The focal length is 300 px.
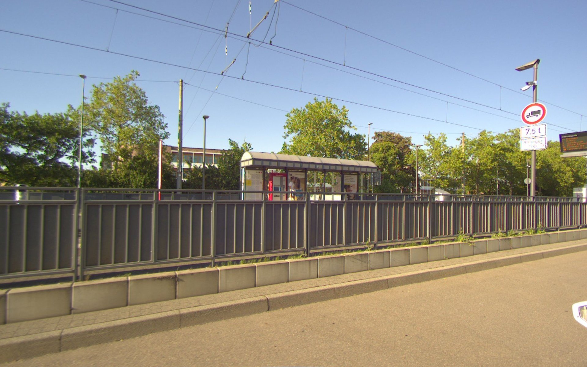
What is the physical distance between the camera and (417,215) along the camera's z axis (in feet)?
19.5

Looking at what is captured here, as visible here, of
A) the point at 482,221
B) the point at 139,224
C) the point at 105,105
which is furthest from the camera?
the point at 105,105

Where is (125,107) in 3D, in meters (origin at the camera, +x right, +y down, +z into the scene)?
(-14.13, -6.25, 24.93)

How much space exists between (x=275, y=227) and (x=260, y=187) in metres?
12.8

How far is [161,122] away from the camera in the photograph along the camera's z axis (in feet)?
91.2

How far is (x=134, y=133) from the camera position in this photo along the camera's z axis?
25554mm

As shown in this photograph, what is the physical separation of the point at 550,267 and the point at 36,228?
8.72 meters

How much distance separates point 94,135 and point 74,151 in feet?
8.40

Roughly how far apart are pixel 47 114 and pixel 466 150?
59595mm

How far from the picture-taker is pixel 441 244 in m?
6.07

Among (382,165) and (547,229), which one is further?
(382,165)

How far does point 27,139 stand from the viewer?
23.7 metres

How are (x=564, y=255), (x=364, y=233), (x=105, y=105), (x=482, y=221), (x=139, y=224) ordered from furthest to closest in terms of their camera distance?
(x=105, y=105), (x=564, y=255), (x=482, y=221), (x=364, y=233), (x=139, y=224)

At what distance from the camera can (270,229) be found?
14.2ft

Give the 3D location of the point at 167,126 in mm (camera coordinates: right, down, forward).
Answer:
(-11752, -5219, 27570)

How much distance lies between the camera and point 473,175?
53.5 m

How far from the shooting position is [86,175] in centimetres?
2486

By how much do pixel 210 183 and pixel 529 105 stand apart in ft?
90.0

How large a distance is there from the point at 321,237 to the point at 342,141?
29705 mm

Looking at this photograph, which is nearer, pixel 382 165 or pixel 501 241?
pixel 501 241

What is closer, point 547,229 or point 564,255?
point 564,255

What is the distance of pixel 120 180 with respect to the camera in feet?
83.8

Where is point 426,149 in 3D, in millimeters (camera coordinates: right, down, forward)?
(21563, -5749, 49477)
